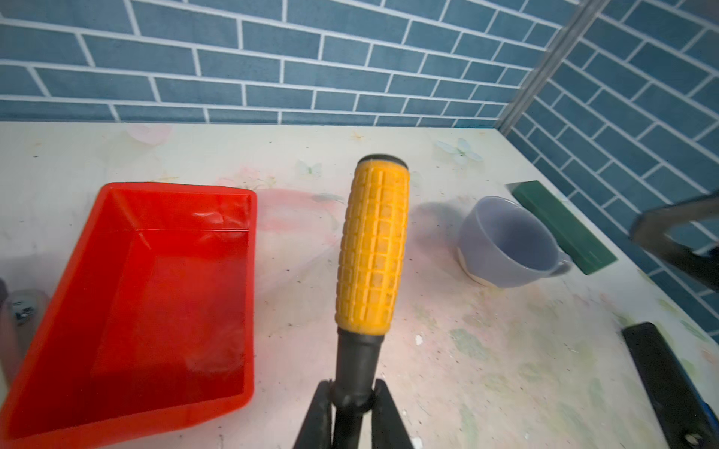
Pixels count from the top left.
Q1. Assuming grippers parked at each side edge of the image and the closer one picks things up, will the left gripper pick up the pale lavender cup?
A1. No.

Q2. If the camera turned away from the flat green block at 564,229 by mistake, from which edge of the view would the flat green block at 564,229 leave, right or left?
A2. Right.

Q3. Hit the red bin at 247,296 sideways toward the nearest side edge of the frame. Which way is that, left or right?
A3. Left.

